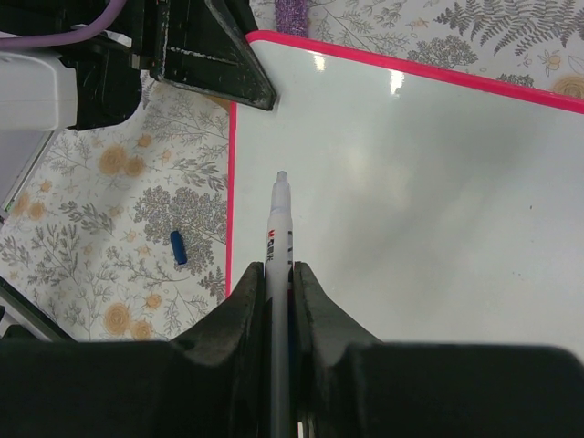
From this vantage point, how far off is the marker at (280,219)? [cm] 15.1 centimeters
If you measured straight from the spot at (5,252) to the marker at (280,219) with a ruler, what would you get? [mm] 589 millimeters
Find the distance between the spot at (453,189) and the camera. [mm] 229 millimeters
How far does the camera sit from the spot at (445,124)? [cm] 21.2 centimeters
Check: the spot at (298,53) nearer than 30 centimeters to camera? Yes
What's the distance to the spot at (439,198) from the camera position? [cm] 23.6 centimeters
